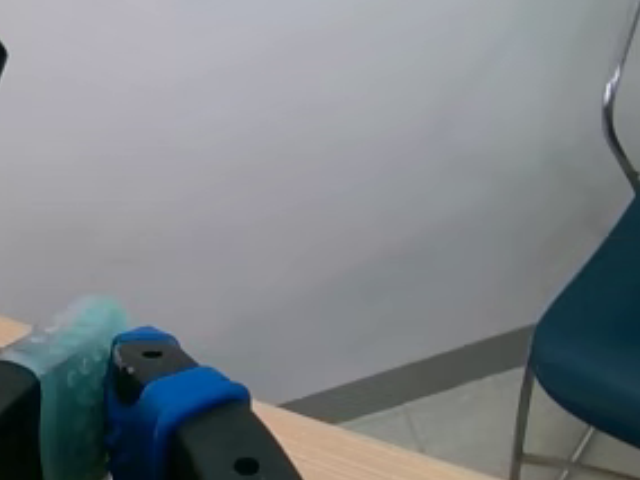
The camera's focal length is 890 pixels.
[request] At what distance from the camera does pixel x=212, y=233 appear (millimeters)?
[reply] Close to 1207 millimeters.
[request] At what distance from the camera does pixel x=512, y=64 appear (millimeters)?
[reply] Close to 1153 millimeters.
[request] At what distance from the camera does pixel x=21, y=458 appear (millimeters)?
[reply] Close to 98 millimeters.
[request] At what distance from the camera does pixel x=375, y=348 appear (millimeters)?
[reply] Close to 1414 millimeters.
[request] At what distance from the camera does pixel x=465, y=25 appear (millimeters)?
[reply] Close to 1109 millimeters.
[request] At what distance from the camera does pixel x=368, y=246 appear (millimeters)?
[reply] Close to 1283 millimeters.
